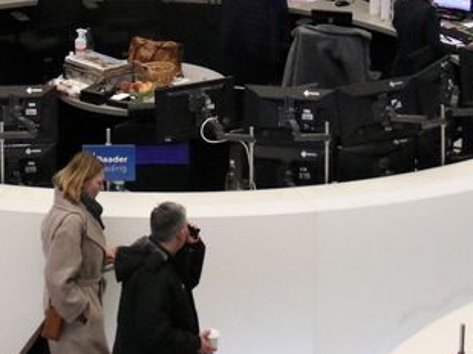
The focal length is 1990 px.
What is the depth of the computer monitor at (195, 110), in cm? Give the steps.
Opposite edges: (154, 110), (235, 110)
Real size ≈ 32.1 cm
Size in pixels = 235 - 154 = 81 px
Depth = focal length × real size / size in pixels = 1990 × 32.1 / 81 = 788.6 cm
